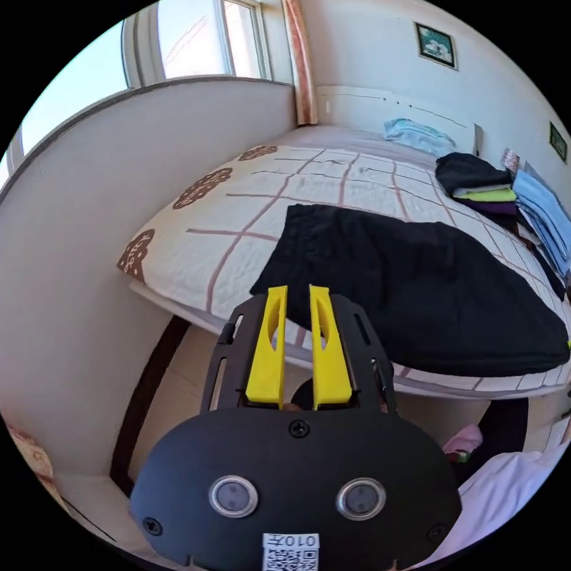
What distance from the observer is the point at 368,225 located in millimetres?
348

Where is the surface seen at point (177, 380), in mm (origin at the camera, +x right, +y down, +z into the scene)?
(-722, 626, 969)

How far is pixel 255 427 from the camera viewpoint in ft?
0.151

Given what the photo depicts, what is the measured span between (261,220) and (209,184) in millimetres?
503

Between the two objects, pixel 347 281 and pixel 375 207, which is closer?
pixel 347 281

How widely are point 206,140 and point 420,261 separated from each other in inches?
47.92

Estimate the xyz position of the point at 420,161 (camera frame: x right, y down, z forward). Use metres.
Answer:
(1.006, -0.949, 0.930)

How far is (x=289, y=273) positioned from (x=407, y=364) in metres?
0.289

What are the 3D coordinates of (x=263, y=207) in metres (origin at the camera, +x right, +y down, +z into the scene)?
(-0.072, -0.252, 0.553)

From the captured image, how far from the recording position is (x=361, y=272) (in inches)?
12.55

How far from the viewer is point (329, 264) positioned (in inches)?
12.96

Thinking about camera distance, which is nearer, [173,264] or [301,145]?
[173,264]

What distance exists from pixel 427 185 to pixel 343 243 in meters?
0.804

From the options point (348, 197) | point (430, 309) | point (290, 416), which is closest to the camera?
point (290, 416)

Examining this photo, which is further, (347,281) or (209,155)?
(209,155)

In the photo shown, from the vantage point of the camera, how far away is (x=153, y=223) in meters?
0.618

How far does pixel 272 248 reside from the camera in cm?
42.5

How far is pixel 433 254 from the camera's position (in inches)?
12.52

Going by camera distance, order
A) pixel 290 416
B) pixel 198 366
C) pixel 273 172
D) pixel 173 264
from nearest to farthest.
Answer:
pixel 290 416 → pixel 173 264 → pixel 273 172 → pixel 198 366

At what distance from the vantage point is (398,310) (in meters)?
0.290

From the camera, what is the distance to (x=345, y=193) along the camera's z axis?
1.945 ft

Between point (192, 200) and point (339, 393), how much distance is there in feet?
2.816

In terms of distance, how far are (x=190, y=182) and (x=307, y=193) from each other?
0.689 meters
